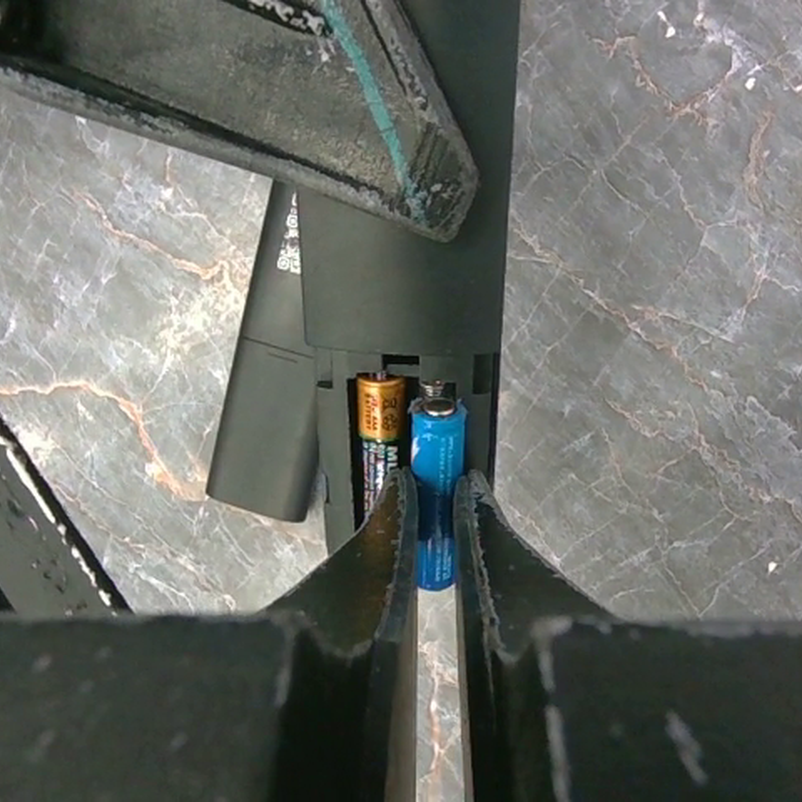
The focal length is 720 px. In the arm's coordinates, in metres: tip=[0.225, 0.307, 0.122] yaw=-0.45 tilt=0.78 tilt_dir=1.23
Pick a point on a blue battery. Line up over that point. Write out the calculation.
Blue battery: pixel (438, 438)
Going straight down, the gripper lands at: (475, 414)
Error right in the image ≈ 0.001 m
Error up in the image ≈ 0.012 m (measured in the arm's xy plane; from this camera angle, the point appears below the landing spot)
Image right, in the arm's axes = (cos(yaw), sin(yaw)) = (cos(-0.45), sin(-0.45)) = (0.900, -0.435)
Image up, in the arm's axes = (-sin(yaw), cos(yaw)) = (0.435, 0.900)
Move = error right × image right + error up × image up = 0.001 × (0.900, -0.435) + 0.012 × (0.435, 0.900) = (0.006, 0.010) m
Goal = tip + move = (0.225, 0.307) + (0.006, 0.010) = (0.231, 0.317) m
Length of the move = √(0.006² + 0.010²) = 0.012 m
Lined up already (within 0.02 m)? 0.012 < 0.02, so yes
